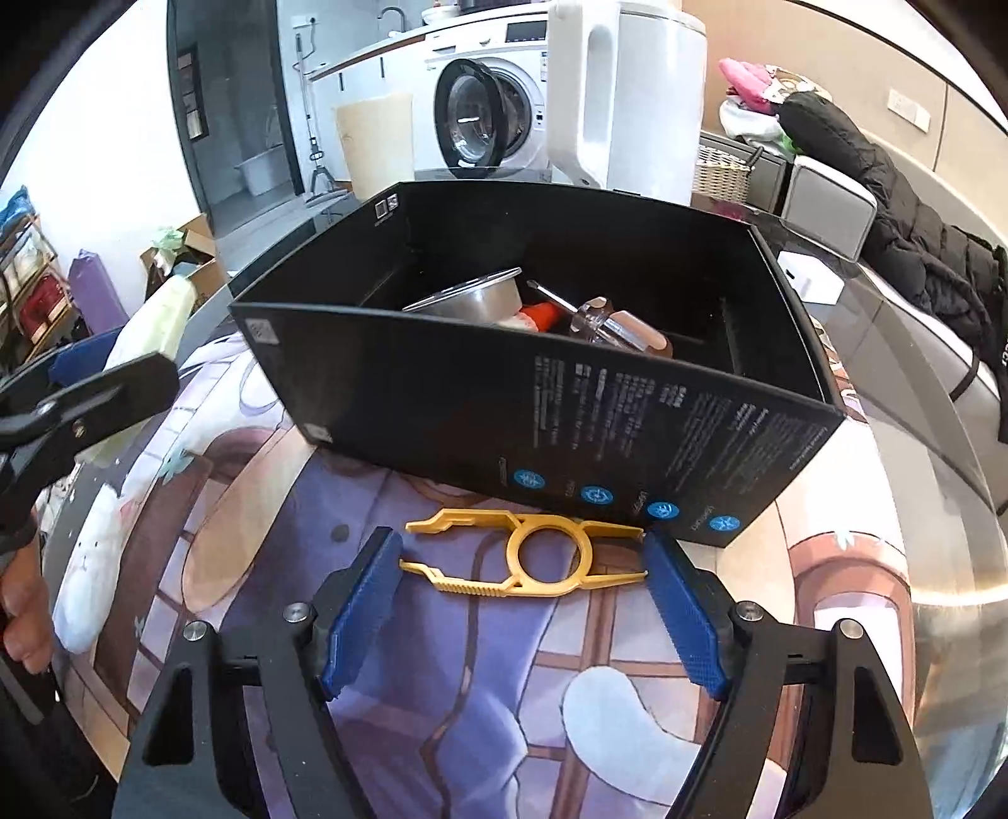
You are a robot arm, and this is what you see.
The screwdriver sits 158 mm from the camera.
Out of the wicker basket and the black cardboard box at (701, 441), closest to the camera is the black cardboard box.
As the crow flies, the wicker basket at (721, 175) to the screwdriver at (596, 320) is 847 mm.
